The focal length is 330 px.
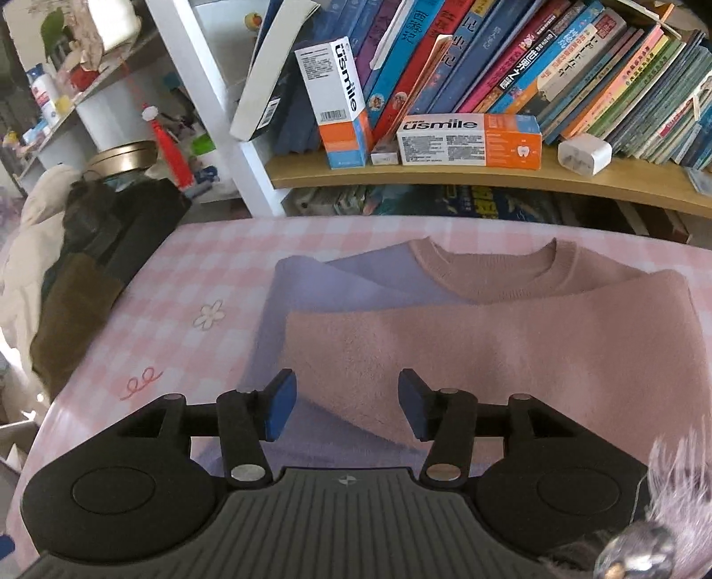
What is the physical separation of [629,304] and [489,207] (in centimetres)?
24.6

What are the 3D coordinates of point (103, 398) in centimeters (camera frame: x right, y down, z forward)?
(-26.2, 10.9, 27.6)

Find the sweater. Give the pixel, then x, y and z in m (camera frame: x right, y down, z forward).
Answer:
[512,338], at (0.104, 0.025, 0.188)

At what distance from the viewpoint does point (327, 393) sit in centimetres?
19.7

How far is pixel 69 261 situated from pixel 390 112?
487 mm

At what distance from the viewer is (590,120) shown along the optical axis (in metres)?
0.239

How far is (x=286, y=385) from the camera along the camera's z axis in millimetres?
110

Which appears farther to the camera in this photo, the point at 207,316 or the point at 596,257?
the point at 207,316

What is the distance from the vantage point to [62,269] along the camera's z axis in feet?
1.198

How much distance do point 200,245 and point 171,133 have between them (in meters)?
0.354

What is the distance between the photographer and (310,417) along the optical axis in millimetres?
196

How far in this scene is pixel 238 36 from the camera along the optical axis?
32.7 centimetres

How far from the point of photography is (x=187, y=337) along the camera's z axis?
0.300 metres

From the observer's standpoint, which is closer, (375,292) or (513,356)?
(513,356)

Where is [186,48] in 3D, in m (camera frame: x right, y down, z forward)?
(-0.163, -0.255, 0.239)

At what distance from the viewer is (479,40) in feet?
0.758

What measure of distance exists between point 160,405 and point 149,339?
0.285 m

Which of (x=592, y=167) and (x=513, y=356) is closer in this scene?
(x=513, y=356)
